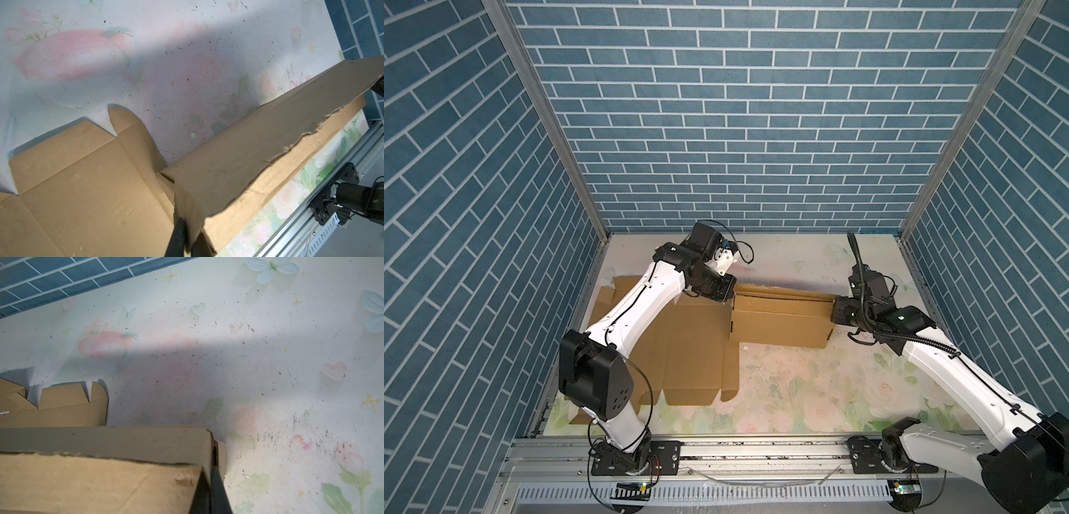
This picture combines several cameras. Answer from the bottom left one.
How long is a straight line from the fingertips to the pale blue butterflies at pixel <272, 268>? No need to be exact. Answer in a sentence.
From the fingertips, the distance to the pale blue butterflies at pixel <272, 268> comes to 0.42 metres.
